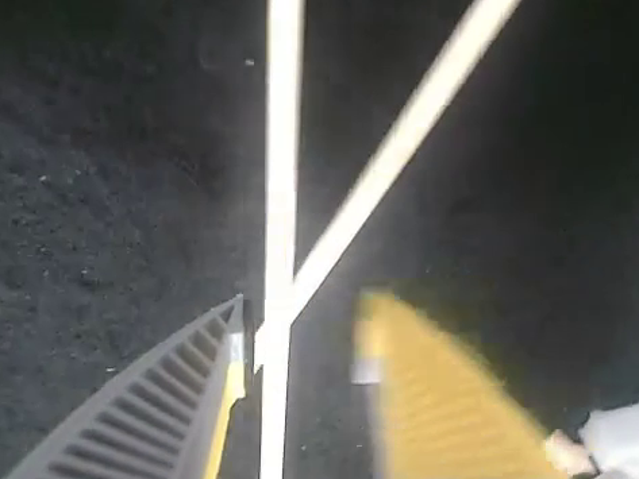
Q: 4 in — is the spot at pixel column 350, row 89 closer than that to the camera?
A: no
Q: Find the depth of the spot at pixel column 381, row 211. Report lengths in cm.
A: around 15.2 cm
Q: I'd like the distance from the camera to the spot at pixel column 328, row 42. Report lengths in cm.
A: around 13.0 cm
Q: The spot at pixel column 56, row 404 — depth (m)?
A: around 0.170 m
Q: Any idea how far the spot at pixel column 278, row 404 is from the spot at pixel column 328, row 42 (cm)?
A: around 10.3 cm
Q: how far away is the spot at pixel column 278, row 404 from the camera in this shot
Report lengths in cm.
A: around 17.9 cm
